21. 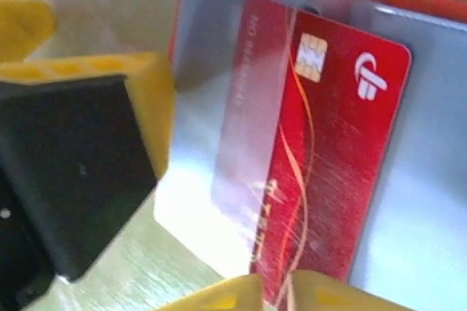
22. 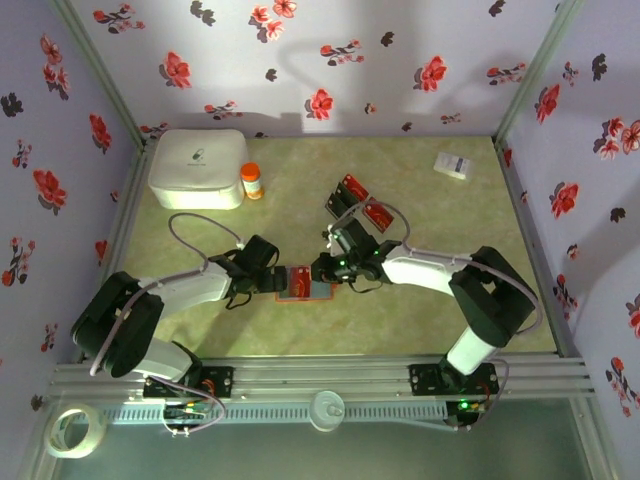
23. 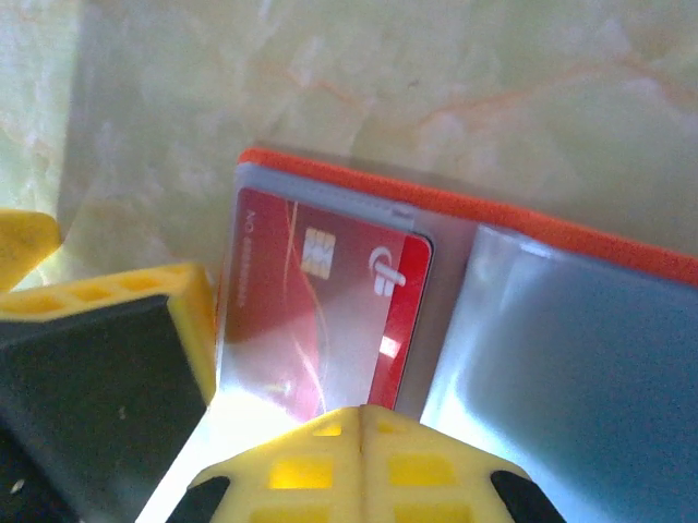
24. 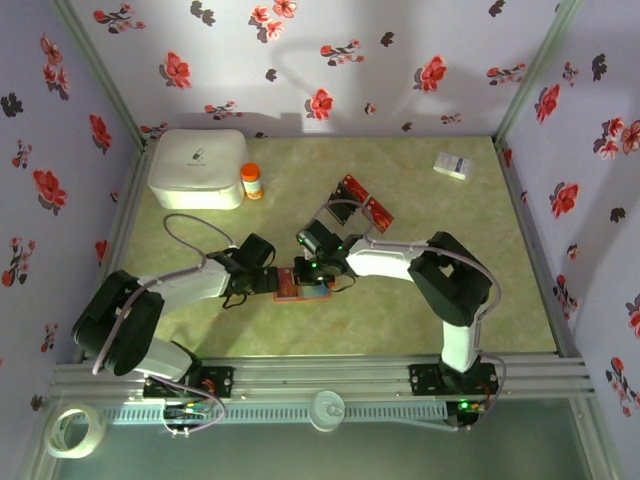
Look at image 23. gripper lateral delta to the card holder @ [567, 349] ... Right by 4.1 centimetres
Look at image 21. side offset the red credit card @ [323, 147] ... Right by 1.4 centimetres
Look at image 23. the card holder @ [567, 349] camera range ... 8.3 centimetres
